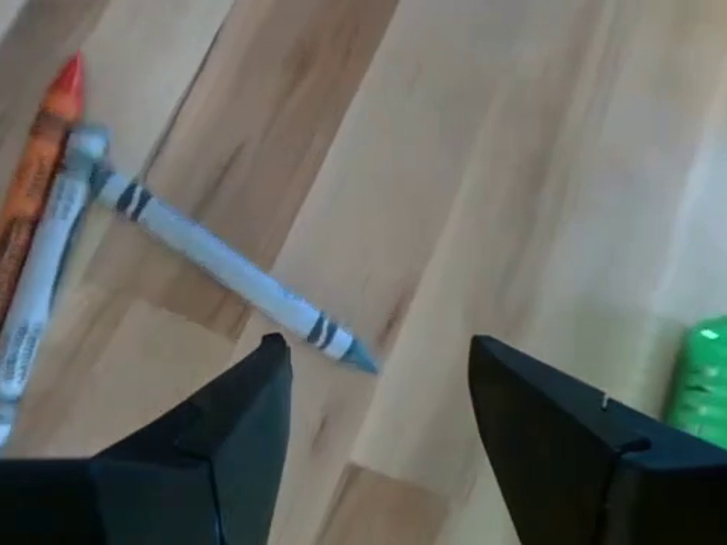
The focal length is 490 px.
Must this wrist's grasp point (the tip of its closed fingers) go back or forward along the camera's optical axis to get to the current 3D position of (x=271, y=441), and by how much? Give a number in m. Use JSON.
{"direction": "back", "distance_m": 0.025}

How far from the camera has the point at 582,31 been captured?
7.37 inches

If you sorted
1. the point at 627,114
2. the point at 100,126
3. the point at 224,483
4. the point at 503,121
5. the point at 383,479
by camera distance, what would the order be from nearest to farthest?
the point at 224,483, the point at 100,126, the point at 383,479, the point at 503,121, the point at 627,114

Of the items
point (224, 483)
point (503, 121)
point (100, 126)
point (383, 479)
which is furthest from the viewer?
point (503, 121)

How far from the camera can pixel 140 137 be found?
13.0 centimetres

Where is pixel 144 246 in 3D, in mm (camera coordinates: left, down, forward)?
(59, -7, 129)

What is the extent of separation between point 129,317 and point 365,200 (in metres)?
0.075

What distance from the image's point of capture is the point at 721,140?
0.209 meters

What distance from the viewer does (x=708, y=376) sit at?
176 mm

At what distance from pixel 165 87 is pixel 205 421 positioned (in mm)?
104

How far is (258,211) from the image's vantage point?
14.0 centimetres

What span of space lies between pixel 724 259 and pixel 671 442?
0.584ft

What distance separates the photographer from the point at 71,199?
11.7 cm

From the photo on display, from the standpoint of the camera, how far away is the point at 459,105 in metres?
0.166

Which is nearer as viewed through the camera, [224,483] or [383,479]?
[224,483]

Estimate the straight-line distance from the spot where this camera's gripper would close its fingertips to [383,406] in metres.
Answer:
0.045

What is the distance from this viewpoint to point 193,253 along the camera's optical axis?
128 mm

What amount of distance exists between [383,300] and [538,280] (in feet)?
0.190

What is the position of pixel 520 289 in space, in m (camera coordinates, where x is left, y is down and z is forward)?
(-0.053, 0.006, 0.169)

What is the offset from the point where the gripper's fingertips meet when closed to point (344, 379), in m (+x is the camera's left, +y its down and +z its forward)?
(0.011, 0.013, 0.036)

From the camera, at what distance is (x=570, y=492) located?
7.0 centimetres

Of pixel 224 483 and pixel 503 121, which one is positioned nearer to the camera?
pixel 224 483

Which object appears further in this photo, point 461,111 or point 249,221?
point 461,111

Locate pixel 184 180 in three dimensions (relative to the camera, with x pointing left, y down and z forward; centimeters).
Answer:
(5.0, -2.5, 13.4)

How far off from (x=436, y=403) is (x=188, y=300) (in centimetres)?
8.2

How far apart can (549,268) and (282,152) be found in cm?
9.9

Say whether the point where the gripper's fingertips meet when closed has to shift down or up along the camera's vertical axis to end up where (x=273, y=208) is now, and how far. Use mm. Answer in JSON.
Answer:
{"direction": "up", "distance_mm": 37}
